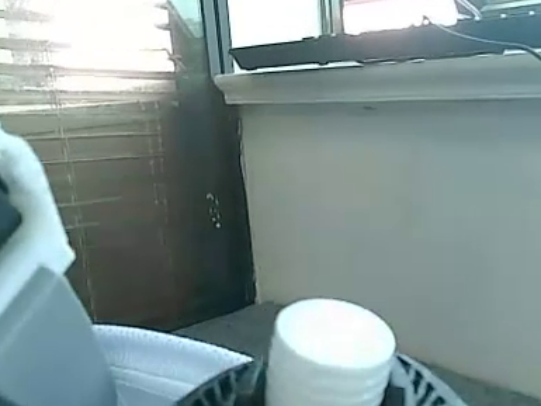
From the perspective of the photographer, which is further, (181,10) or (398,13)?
(398,13)

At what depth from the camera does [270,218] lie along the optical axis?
71.8 centimetres

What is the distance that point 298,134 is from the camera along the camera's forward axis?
0.645 meters

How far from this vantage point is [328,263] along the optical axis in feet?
2.160

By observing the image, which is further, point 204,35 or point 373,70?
point 204,35

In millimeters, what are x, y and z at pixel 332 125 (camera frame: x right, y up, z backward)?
(58, 73, -602)

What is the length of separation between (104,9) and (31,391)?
1.866 feet

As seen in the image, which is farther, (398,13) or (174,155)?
(398,13)

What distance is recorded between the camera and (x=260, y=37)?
0.716 meters

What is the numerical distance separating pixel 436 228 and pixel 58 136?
0.359 meters

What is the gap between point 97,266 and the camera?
655 millimetres

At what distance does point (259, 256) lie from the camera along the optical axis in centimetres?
75.0

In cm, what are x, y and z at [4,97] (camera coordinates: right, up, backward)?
(-23.2, 9.1, -59.7)

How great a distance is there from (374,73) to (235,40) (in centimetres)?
24.1

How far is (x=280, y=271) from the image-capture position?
72.5 cm

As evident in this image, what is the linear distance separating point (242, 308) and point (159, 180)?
186mm

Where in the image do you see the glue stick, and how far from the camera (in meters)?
(322, 381), 0.105 meters

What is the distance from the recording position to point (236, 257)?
0.743m
